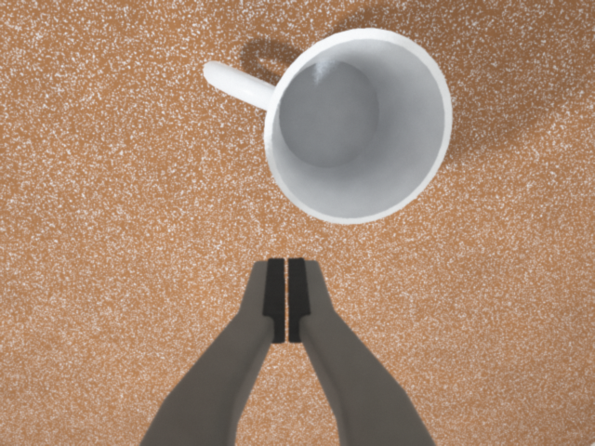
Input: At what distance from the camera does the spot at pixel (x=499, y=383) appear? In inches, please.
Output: 13.6 in
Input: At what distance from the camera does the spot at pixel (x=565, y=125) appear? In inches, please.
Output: 8.2 in
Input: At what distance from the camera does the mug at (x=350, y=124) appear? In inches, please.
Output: 7.8 in
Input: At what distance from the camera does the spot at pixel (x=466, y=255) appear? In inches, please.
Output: 10.1 in
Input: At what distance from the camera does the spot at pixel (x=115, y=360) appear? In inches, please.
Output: 12.1 in
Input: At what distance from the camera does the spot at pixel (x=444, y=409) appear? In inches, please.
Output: 14.4 in
